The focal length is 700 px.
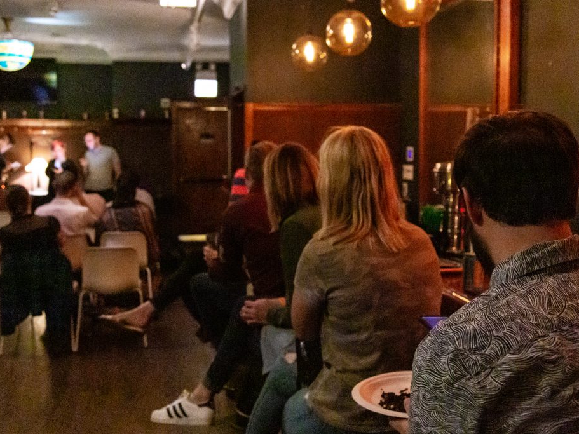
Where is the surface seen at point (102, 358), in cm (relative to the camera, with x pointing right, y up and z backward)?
(-135, -102, -505)

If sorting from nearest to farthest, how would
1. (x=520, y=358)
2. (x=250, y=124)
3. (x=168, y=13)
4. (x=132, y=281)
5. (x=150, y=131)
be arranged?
(x=520, y=358) → (x=132, y=281) → (x=250, y=124) → (x=168, y=13) → (x=150, y=131)

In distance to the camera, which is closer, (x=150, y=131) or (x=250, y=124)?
(x=250, y=124)

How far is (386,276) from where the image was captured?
2.09 meters

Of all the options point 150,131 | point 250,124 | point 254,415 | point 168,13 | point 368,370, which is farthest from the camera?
point 150,131

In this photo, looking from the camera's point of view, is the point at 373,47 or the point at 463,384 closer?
the point at 463,384

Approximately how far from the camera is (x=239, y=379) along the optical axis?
12.7 feet

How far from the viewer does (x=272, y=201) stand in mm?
2954

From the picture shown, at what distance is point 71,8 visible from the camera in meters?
7.77

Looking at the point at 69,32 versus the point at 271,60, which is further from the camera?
the point at 69,32

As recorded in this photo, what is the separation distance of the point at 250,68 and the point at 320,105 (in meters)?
0.72

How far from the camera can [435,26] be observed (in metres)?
5.48

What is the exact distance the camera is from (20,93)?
1165cm

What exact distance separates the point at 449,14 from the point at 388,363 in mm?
3660

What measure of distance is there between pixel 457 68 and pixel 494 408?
4299mm

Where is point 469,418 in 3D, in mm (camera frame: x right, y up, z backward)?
(257, -288, -1010)

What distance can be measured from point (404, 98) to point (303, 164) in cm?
368

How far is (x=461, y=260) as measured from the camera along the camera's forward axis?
3569 millimetres

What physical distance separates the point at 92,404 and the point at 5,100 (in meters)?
8.81

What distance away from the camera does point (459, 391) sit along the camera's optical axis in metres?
1.01

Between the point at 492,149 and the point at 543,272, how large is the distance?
0.64 feet

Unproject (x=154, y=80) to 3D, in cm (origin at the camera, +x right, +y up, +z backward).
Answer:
(-232, 235, -1208)

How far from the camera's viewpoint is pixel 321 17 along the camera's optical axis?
251 inches
